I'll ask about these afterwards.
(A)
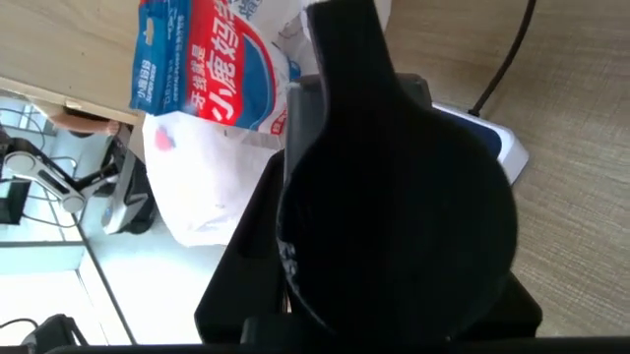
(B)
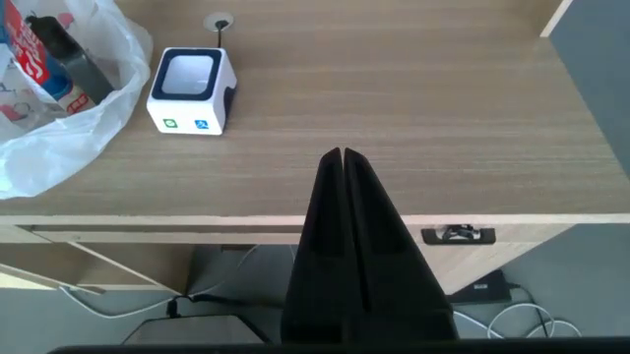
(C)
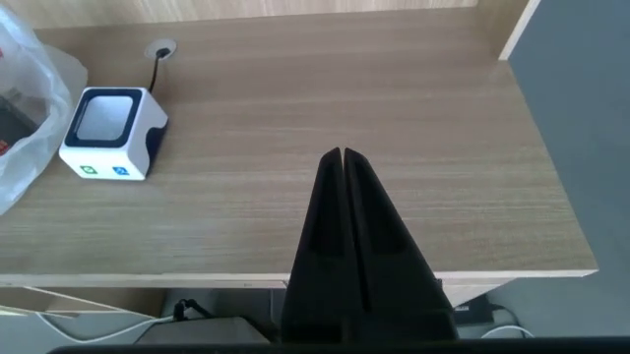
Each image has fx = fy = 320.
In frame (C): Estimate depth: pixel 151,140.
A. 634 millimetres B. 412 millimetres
B. 412 millimetres
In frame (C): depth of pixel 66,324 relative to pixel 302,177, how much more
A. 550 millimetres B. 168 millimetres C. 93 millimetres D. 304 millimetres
A. 550 millimetres
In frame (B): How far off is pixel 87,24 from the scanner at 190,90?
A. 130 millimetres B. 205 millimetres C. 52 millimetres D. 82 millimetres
B. 205 millimetres
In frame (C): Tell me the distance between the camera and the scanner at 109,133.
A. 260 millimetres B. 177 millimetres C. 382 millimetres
C. 382 millimetres
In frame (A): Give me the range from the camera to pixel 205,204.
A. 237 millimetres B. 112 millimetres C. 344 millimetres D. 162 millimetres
C. 344 millimetres
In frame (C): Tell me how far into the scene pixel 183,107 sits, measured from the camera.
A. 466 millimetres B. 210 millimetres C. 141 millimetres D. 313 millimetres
A. 466 millimetres
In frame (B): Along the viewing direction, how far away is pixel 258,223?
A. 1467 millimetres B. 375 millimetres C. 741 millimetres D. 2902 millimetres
B. 375 millimetres
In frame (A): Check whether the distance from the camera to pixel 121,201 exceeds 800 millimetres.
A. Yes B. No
A. Yes
